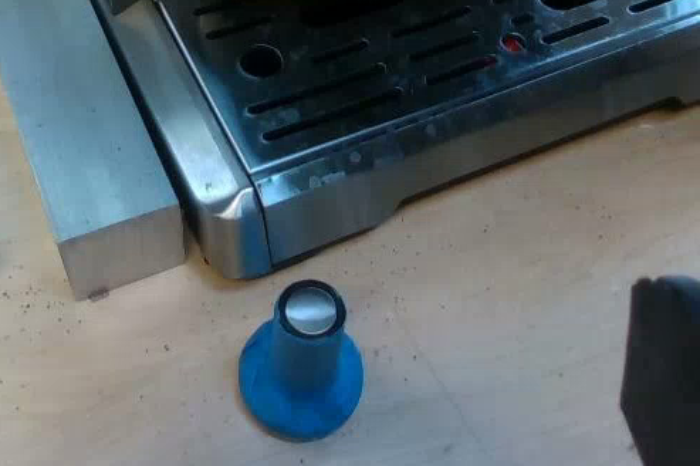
Query: If the blue tamper were pushed toward the left edge of the photo, would it get horizontally farther from the metal bar?
Result: no
Query: Would shifting the metal bar a little to the left in the picture bring it closer to the blue tamper there?
Result: no
Query: If the image were displayed upside down on a monitor, which of the blue tamper or the metal bar would a viewer see further up the screen?
Result: the blue tamper
Query: One statement says the espresso machine located at column 217, row 185 is right of the image centre; another says it is left. Which should be rejected, the first or the second?
Result: the first
